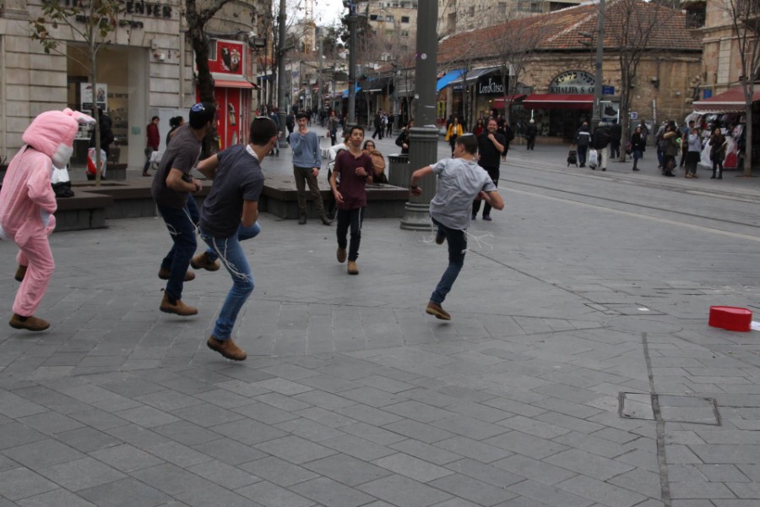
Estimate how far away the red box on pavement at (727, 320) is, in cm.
735.2
